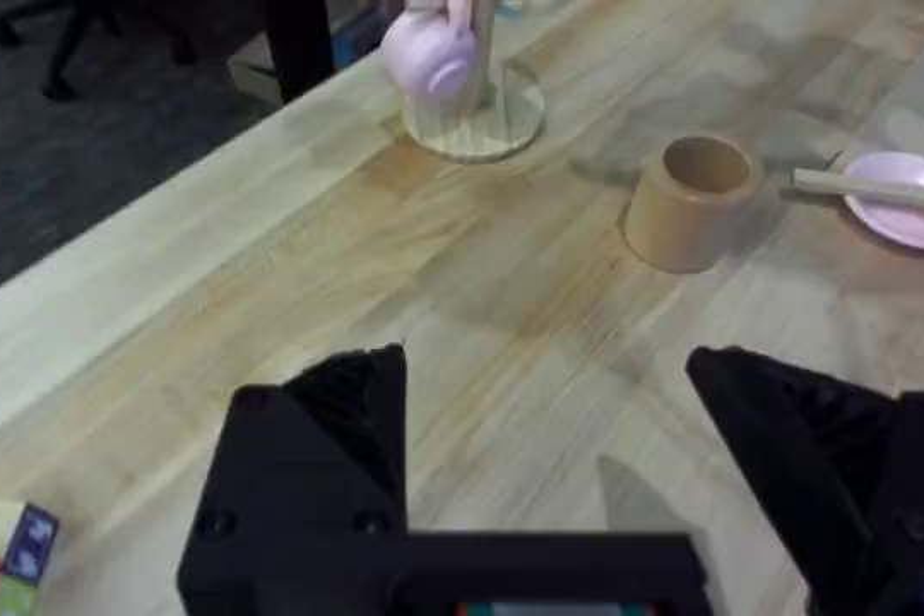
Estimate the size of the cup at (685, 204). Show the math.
Actual span ≈ 7.7 cm
Opposite edges: (653, 263), (723, 136)
Span in the image = √((723 − 653)² + (263 − 136)²) = 145 px
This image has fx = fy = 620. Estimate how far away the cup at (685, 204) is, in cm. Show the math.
Distance = focal length × actual span / span in the image = 620 × 7.7 / 145 = 32.9 cm
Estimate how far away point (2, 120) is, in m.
1.846
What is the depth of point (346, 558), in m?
0.099
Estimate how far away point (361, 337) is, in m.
0.345
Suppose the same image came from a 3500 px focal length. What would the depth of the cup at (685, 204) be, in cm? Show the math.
Distance = focal length × actual span / span in the image = 3500 × 7.7 / 145 = 185.9 cm
